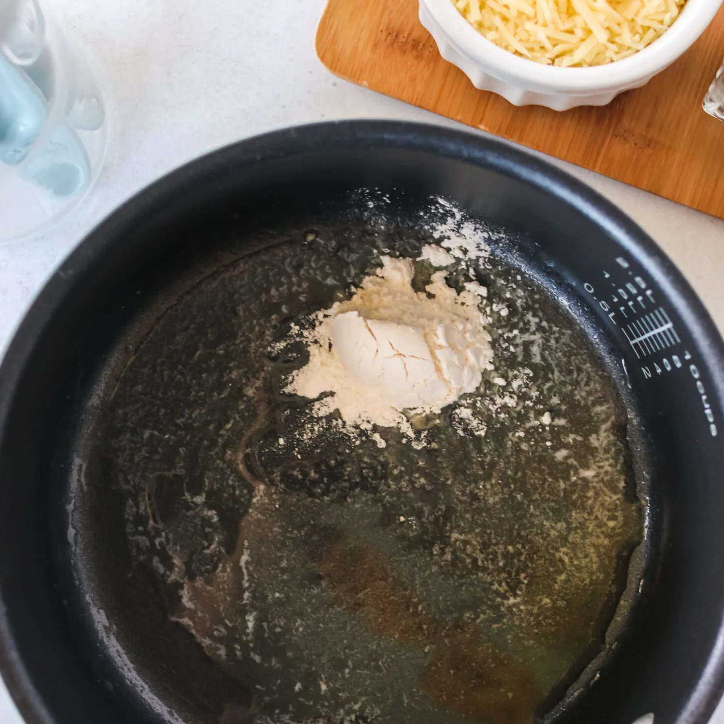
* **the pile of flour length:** 6 centimetres.
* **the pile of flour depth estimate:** 29 centimetres.
